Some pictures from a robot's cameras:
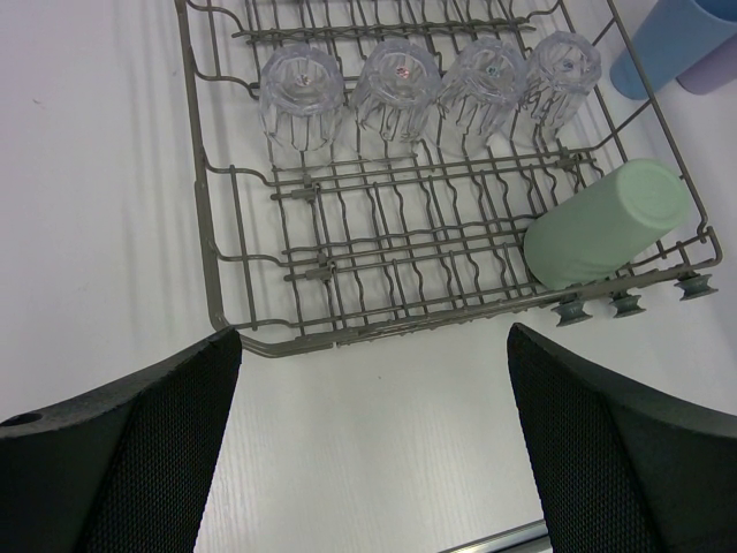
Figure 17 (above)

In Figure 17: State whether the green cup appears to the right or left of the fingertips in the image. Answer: Right
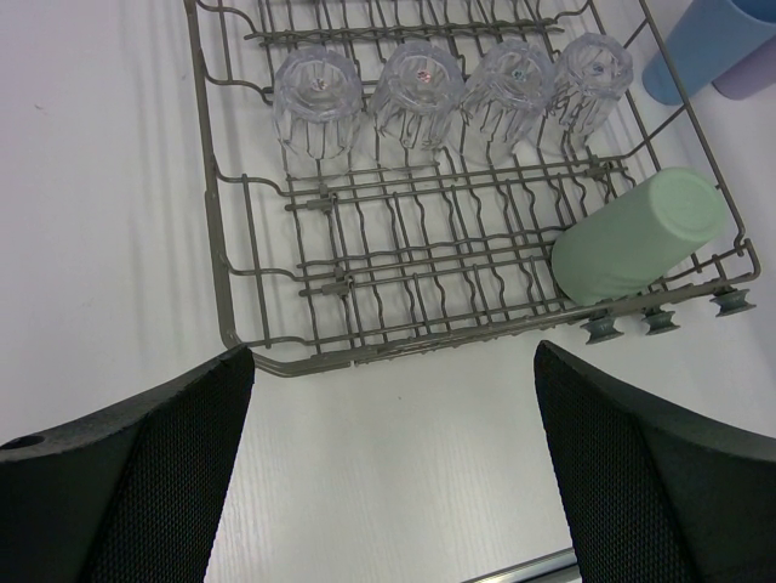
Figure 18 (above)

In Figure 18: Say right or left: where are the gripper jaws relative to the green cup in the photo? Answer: Left
